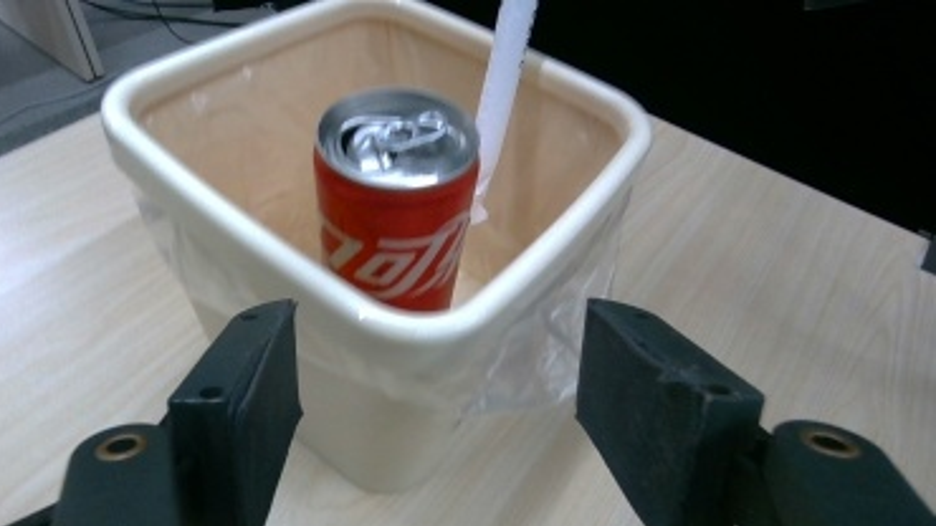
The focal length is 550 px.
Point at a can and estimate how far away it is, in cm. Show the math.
Position in the image: (398, 135)
Edges: (317, 199), (471, 199)
Size in the image = 471 - 317 = 154 px
Actual size: about 5.2 cm
Distance = focal length * actual size / size in the image = 550 * 5.2 / 154 = 18.6 cm
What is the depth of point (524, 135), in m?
0.253
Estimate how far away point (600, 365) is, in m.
0.094
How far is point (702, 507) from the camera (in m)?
0.073
